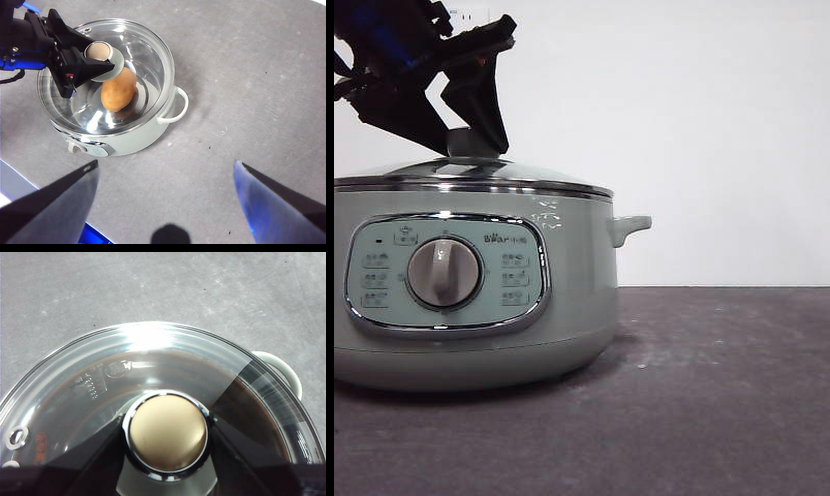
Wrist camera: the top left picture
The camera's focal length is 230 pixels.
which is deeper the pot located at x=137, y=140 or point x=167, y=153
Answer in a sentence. Of the pot located at x=137, y=140 and point x=167, y=153, the one sitting further away is point x=167, y=153.
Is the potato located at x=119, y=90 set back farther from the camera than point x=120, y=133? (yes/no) Yes
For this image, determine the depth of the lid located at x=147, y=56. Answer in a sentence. By my estimate, the lid located at x=147, y=56 is 448 mm from the camera.
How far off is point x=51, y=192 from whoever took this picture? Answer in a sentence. The camera is separated from point x=51, y=192 by 89 mm.
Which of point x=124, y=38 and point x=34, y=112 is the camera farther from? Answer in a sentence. Comparing point x=34, y=112 and point x=124, y=38, the more distant object is point x=34, y=112.
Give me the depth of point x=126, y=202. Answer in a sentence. The depth of point x=126, y=202 is 455 mm.
